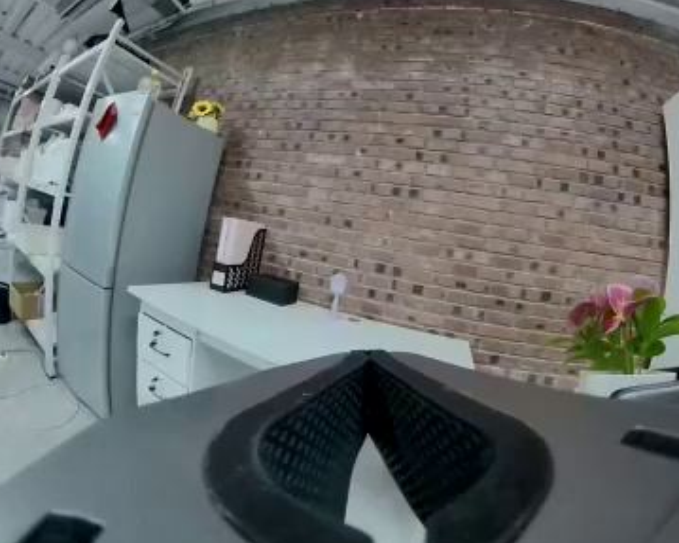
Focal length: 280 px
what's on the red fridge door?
The fridge is silver-grey, not red, and it has a small red decoration on its door.
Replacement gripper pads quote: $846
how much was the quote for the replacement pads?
$846
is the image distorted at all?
Yes, there's strong wide-angle distortion, with straight lines curving and leaning towards the edges.
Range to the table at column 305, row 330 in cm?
104.9
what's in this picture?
A gripper's view of a room with a white desk against a brick wall, a tall fridge and shelving on the left, and a potted flowering plant on the right.
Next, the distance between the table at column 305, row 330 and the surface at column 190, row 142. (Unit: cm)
107.3
